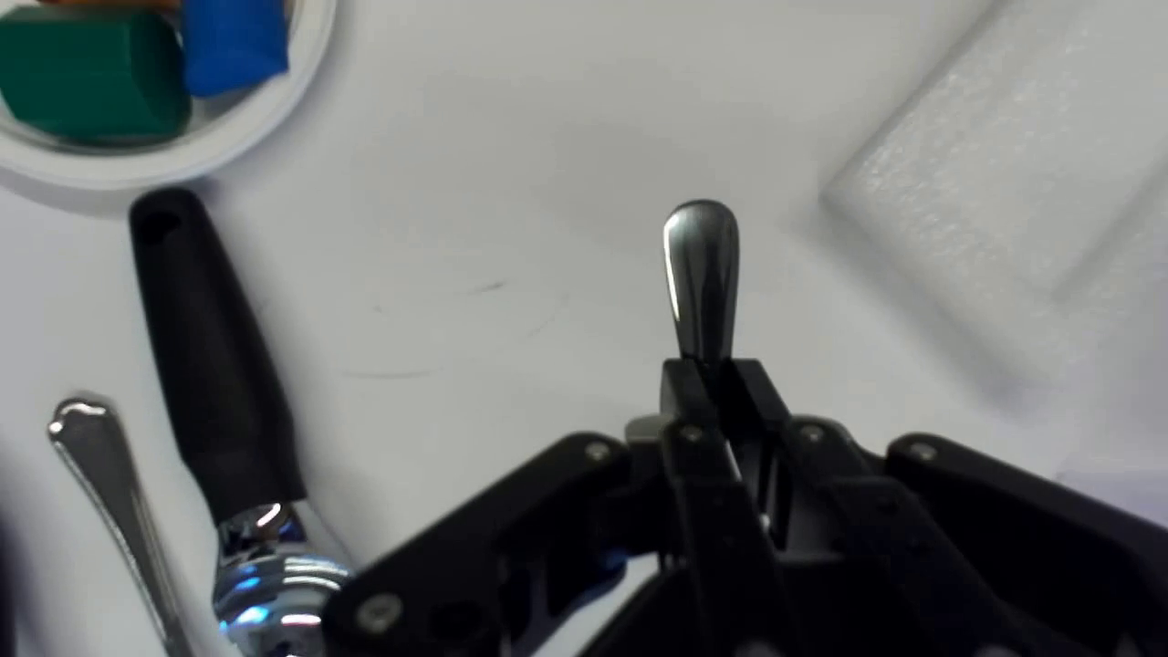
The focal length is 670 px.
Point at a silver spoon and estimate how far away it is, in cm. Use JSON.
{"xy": [702, 265], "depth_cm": 17.1}
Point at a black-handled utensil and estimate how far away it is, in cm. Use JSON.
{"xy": [210, 355], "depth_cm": 22.5}
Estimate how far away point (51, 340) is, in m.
0.240
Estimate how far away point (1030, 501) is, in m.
0.106
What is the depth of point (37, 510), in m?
0.239
